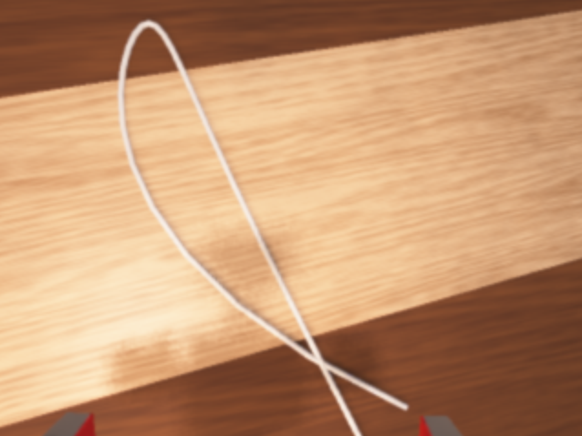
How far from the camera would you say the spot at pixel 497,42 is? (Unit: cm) 41.3 centimetres
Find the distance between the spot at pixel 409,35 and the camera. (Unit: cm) 39.7 centimetres
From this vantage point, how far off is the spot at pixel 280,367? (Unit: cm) 33.2 centimetres
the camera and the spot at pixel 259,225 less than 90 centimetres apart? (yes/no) yes
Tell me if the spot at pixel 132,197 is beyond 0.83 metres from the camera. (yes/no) no
